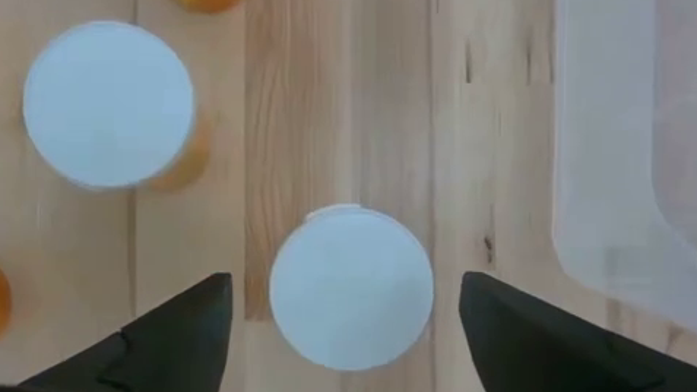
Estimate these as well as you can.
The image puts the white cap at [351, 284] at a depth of 0.13 m.
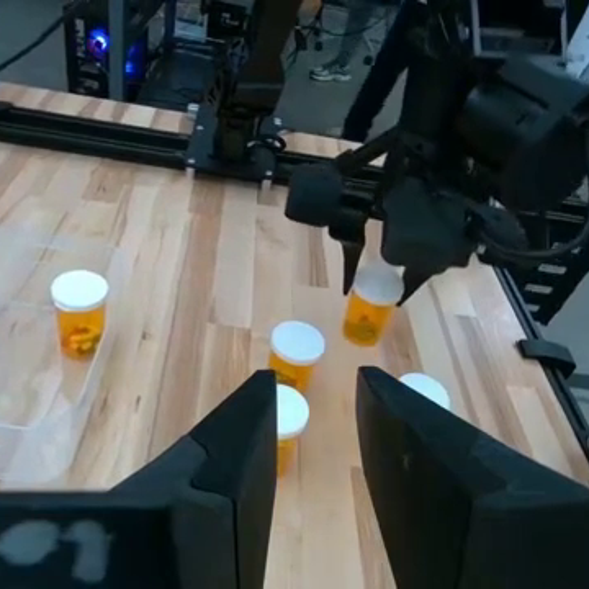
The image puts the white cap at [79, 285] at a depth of 0.44 m.
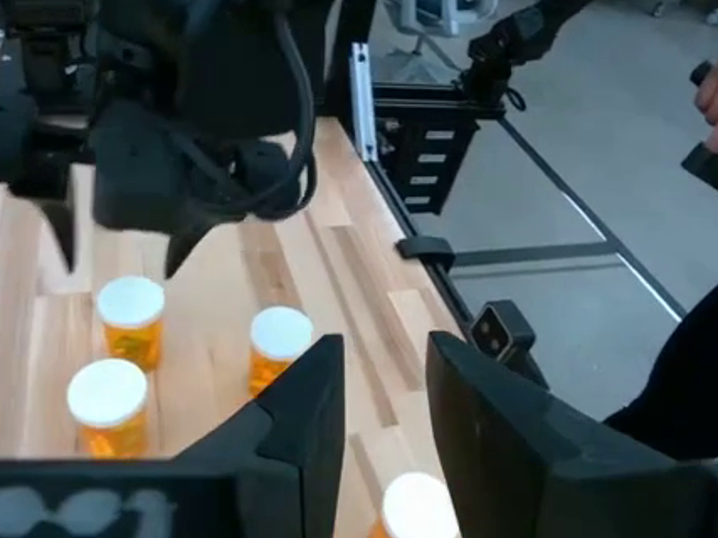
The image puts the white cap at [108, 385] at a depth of 0.33 m.
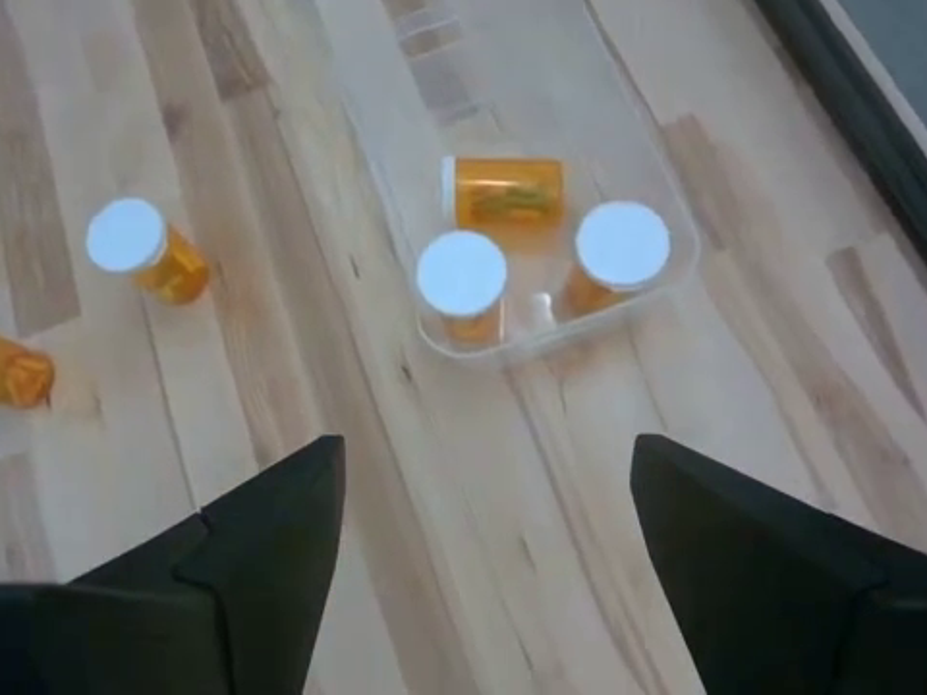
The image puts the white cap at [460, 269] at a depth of 0.31 m.
